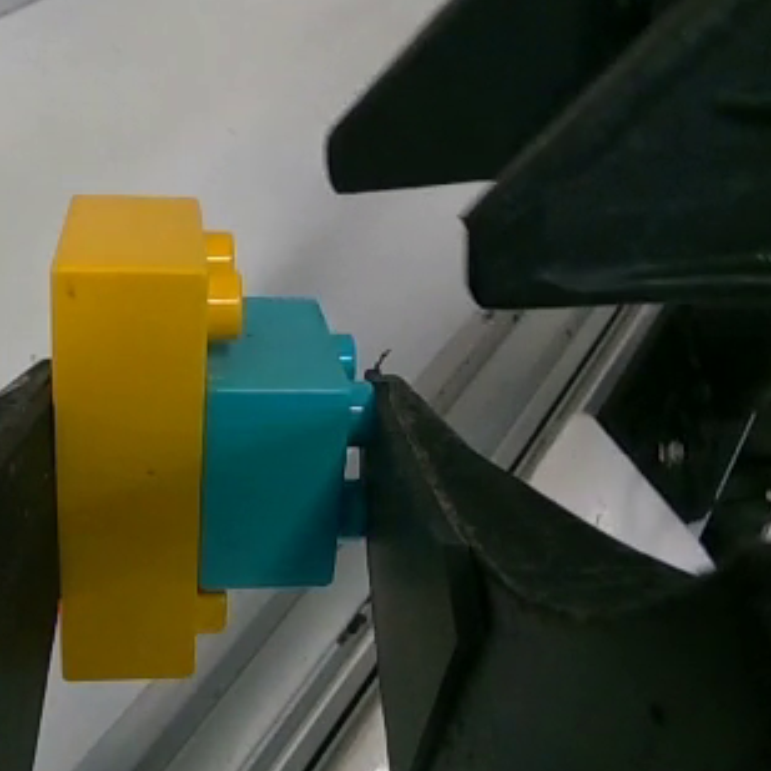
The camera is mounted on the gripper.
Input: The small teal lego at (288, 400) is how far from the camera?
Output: Approximately 5.0in.
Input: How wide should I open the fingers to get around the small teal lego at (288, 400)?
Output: It's about 0.7in across.
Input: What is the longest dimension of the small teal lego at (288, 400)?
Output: I'd guess 1.6in.
